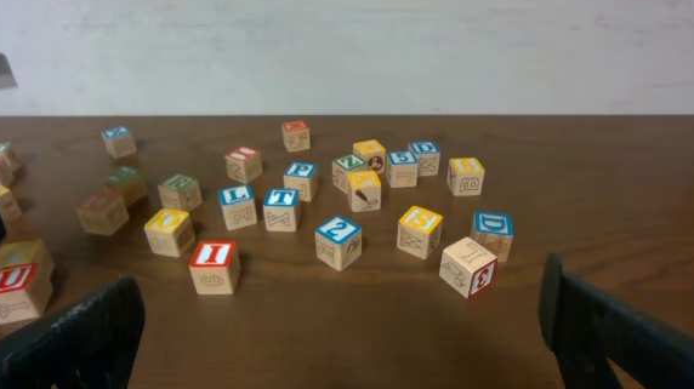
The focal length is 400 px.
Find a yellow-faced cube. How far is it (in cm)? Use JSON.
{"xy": [419, 235], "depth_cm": 33.8}
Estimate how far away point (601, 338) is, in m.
0.076
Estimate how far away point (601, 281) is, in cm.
32.2
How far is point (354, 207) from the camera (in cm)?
40.7
